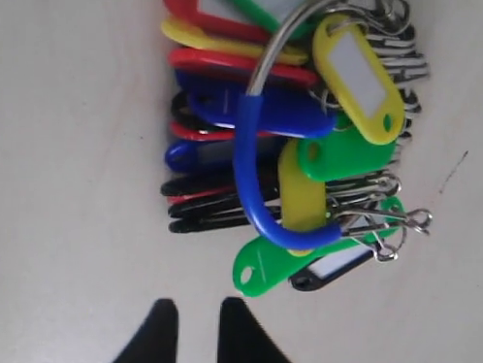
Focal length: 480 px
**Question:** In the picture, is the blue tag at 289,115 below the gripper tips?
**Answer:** No.

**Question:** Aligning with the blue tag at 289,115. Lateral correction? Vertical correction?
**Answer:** 2.7 centimeters right and 4.8 centimeters up in the gripper's own frame.

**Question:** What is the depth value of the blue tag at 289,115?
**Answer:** The blue tag at 289,115 sits about 14.3 centimeters away.

